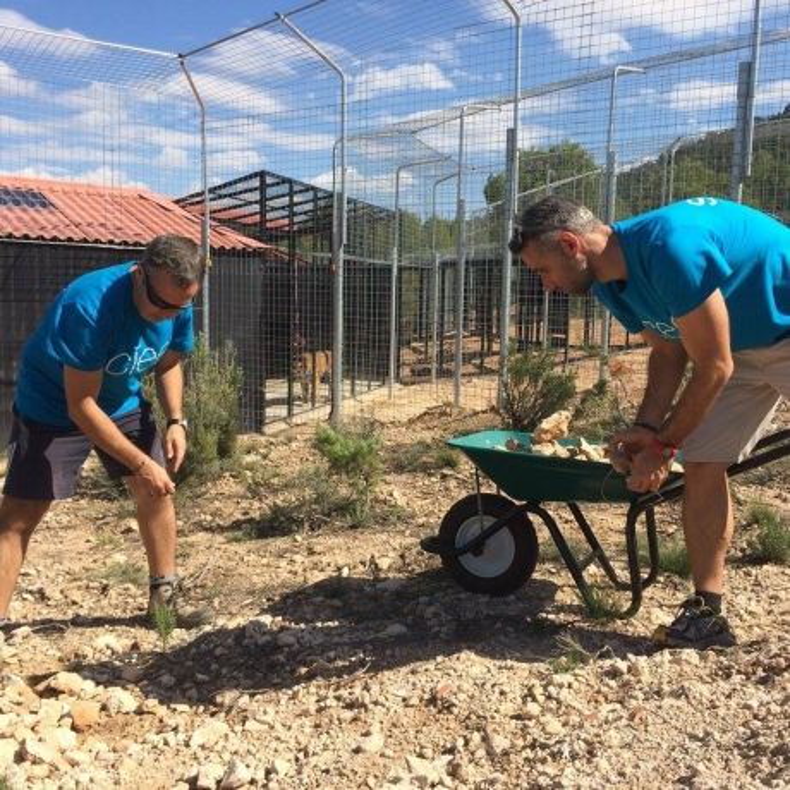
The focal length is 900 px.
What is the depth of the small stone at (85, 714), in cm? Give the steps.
Opposite edges: (84, 700), (84, 731)
True size ~ 10.3 cm
Size in pixels = 731 - 700 = 31 px
Distance from the camera = focal length * true size / size in pixels = 900 * 10.3 / 31 = 299.0 cm
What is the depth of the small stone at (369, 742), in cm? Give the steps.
Opposite edges: (356, 743), (384, 743)
True size ~ 8.2 cm
Size in pixels = 384 - 356 = 28 px
Distance from the camera = focal length * true size / size in pixels = 900 * 8.2 / 28 = 263.6 cm
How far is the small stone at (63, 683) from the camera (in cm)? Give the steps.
Opposite edges: (47, 681), (84, 685)
True size ~ 13.4 cm
Size in pixels = sqrt((84 - 47)**2 + (685 - 681)**2) = 37 px
Distance from the camera = focal length * true size / size in pixels = 900 * 13.4 / 37 = 325.9 cm
